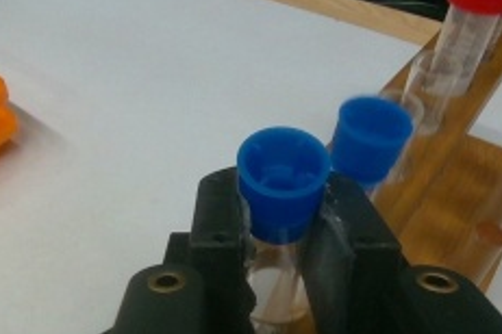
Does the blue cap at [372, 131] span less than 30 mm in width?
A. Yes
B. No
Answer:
A
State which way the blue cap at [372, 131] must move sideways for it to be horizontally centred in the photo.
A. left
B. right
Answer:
A
